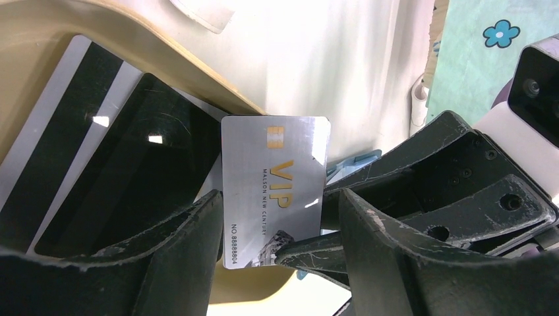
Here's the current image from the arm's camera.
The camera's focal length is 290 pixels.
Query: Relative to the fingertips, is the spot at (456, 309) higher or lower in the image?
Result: In the image, the spot at (456, 309) appears lower than the fingertips.
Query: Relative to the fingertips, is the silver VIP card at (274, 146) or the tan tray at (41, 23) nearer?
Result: Of the silver VIP card at (274, 146) and the tan tray, the one with less distance to the fingertips is the silver VIP card.
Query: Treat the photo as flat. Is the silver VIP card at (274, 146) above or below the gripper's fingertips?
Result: The silver VIP card at (274, 146) appears above the gripper's fingertips in the photo.
